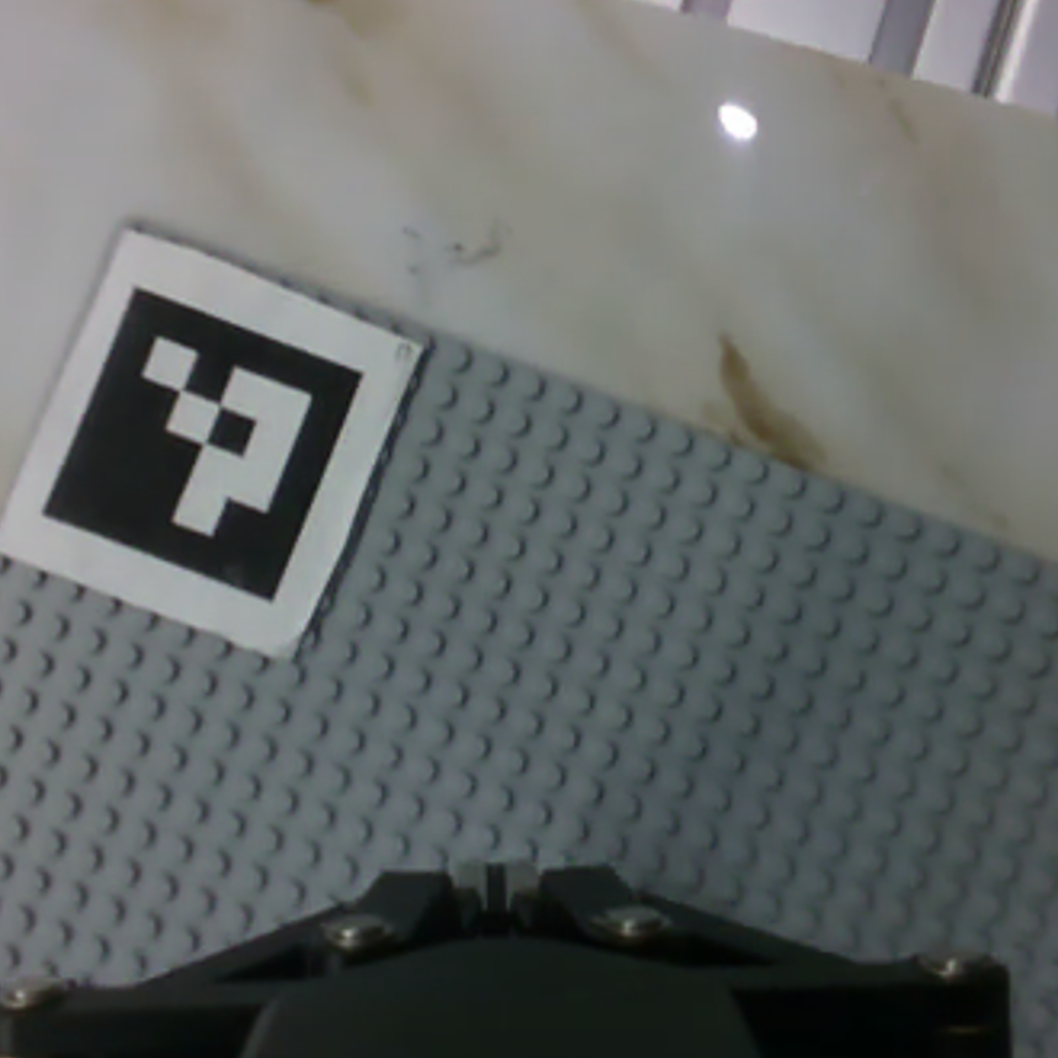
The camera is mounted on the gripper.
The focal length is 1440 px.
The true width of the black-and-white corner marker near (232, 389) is 6.6 cm.
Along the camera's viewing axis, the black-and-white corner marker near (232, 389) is 29.3 cm out.
